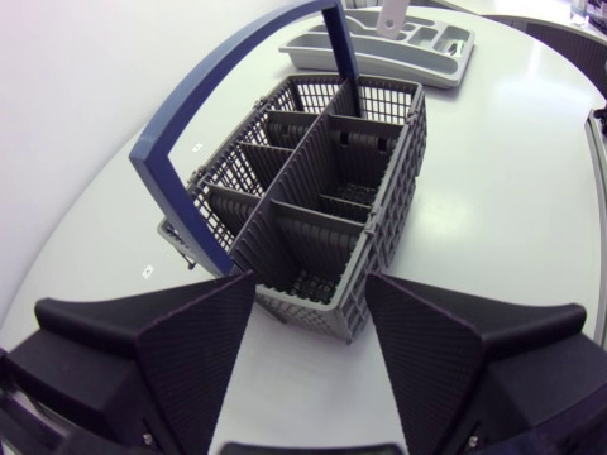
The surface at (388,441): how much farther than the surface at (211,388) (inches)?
4.3
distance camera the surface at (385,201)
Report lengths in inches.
6.9
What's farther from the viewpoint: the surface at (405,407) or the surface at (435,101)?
surface at (435,101)
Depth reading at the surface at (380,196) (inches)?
6.7
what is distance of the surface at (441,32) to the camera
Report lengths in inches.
17.7
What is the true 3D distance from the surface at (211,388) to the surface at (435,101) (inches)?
18.0
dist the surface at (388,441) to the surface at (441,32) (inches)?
26.9
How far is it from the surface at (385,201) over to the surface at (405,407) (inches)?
5.0
